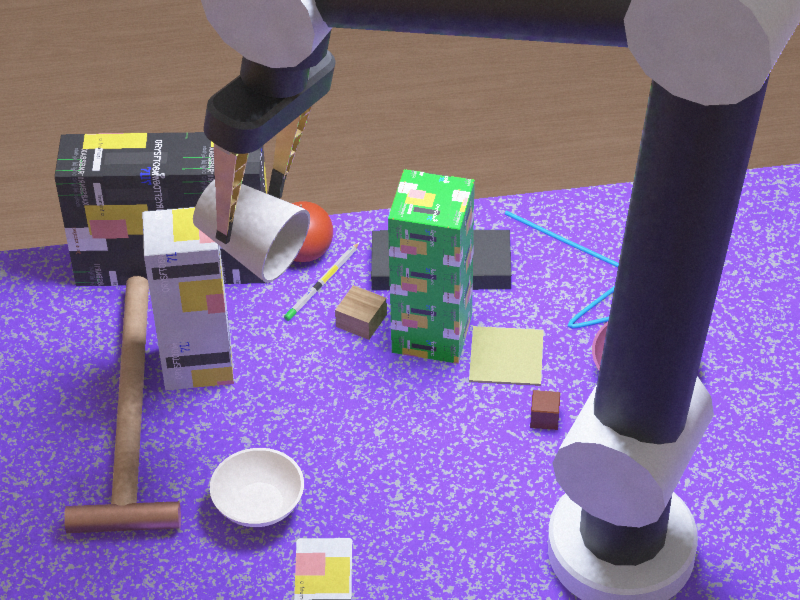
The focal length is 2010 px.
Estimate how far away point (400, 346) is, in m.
2.10
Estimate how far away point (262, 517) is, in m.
1.96
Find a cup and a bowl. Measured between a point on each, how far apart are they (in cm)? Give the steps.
Cup: at (257, 230), depth ≈ 181.4 cm
Bowl: at (257, 487), depth ≈ 198.7 cm
Gap in the image plane ≈ 24.9 cm
Depth gap = 198.7 - 181.4 = 17.3 cm
Distance = √(gap in the image plane² + depth gap²) = √(24.9² + 17.3²) = 30.3 cm
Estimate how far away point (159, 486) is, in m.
2.00
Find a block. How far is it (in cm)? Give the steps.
Pixel: (545, 409)
Edge pixels: (543, 428), (546, 391)
Size in pixels = √((546 - 543)² + (428 - 391)²) = 37 px
Real size ≈ 3.7 cm
Depth = focal length × real size / size in pixels = 2010 × 3.7 / 37 = 201.0 cm
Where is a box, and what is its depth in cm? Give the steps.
Pixel: (187, 301)
Edge pixels: (151, 302), (224, 293)
Size in pixels = √((224 - 151)² + (302 - 293)²) = 74 px
Real size ≈ 7.2 cm
Depth = focal length × real size / size in pixels = 2010 × 7.2 / 74 = 195.6 cm
